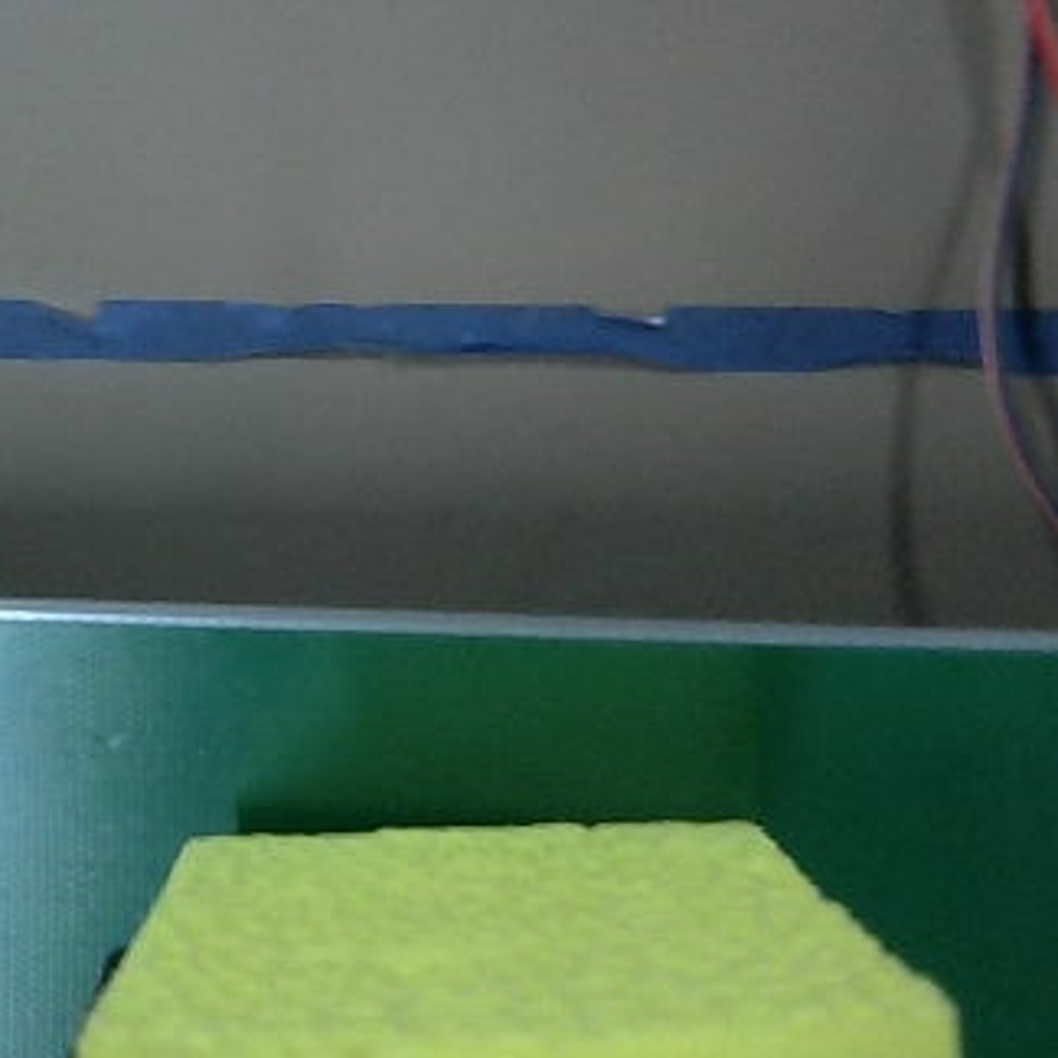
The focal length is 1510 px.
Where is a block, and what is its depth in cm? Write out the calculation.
Pixel: (517, 1043)
Edge pixels: (80, 1036), (961, 1036)
Size in pixels = 961 - 80 = 881 px
Real size ≈ 6.6 cm
Distance = focal length × real size / size in pixels = 1510 × 6.6 / 881 = 11.3 cm
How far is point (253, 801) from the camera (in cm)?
16.7
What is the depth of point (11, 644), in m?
0.171
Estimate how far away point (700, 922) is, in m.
0.134
